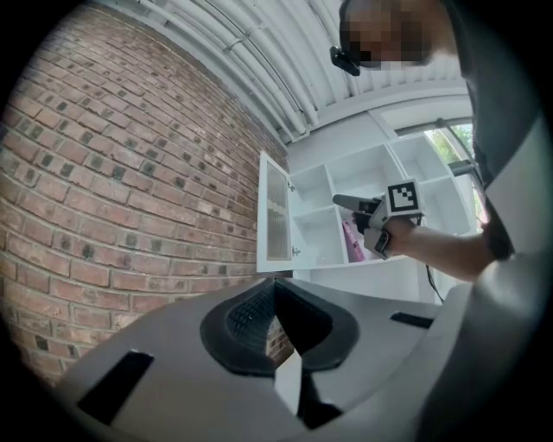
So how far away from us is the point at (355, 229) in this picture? 30.6 inches
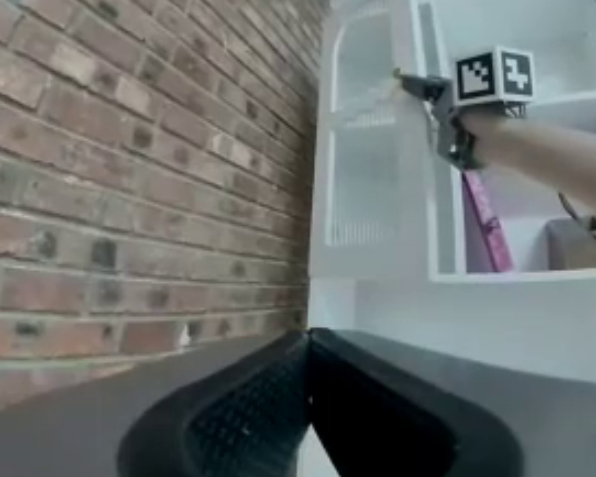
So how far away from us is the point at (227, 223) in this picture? 25.5 inches
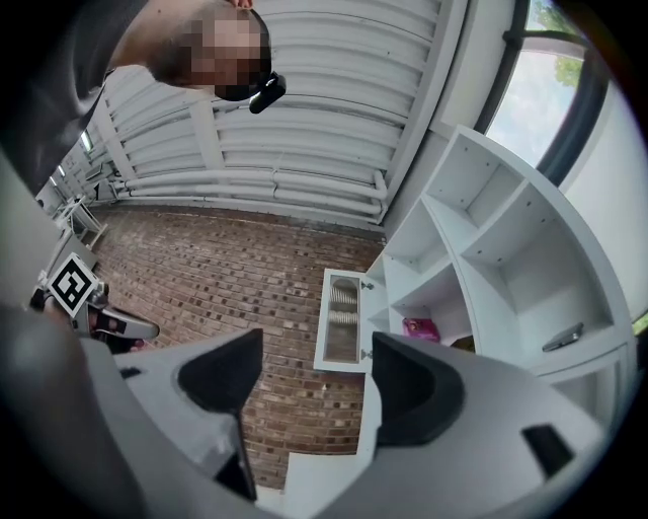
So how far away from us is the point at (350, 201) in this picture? 50.5 inches
